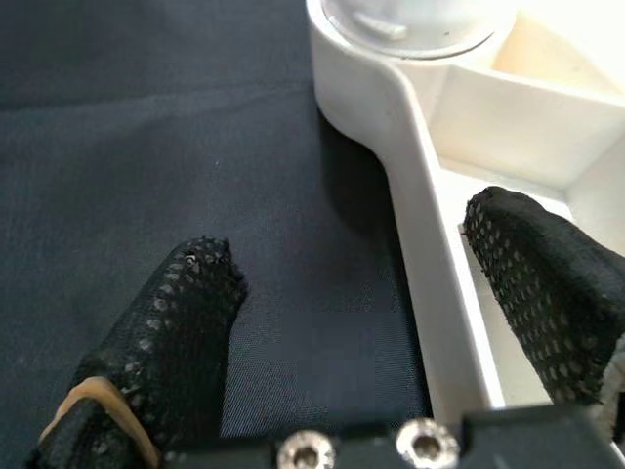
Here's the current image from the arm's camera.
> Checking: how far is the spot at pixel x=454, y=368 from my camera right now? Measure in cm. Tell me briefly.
The range from the camera to the spot at pixel x=454, y=368 is 7.7 centimetres.
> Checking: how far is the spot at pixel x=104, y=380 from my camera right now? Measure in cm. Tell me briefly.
The range from the camera to the spot at pixel x=104, y=380 is 5.5 centimetres.
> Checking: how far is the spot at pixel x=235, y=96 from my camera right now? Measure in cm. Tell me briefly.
The range from the camera to the spot at pixel x=235, y=96 is 16.2 centimetres.
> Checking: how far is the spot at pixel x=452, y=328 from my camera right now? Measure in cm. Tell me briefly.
The range from the camera to the spot at pixel x=452, y=328 is 7.6 centimetres.
